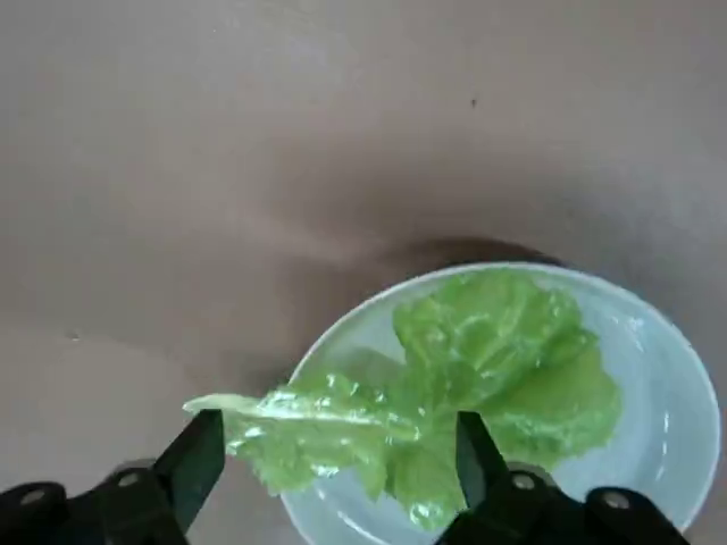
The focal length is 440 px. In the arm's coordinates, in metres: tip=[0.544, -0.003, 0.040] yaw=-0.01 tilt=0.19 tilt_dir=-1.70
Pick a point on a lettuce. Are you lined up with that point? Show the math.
Lettuce: pixel (454, 363)
Going straight down, the gripper lands at: (345, 400)
Error right in the image ≈ 0.042 m
Error up in the image ≈ 0.013 m
Image right, in the arm's axes = (cos(yaw), sin(yaw)) = (cos(-0.01), sin(-0.01)) = (1.000, -0.010)
Image up, in the arm's axes = (-sin(yaw), cos(yaw)) = (0.010, 1.000)
Move = error right · image right + error up · image up = 0.042 · (1.000, -0.010) + 0.013 · (0.010, 1.000) = (0.042, 0.013) m
Goal = tip + move = (0.544, -0.003) + (0.042, 0.013) = (0.586, 0.010) m
Length of the move = √(0.042² + 0.013²) = 0.044 m
Lined up (within 0.02 m)? 0.044 ≥ 0.02, so no
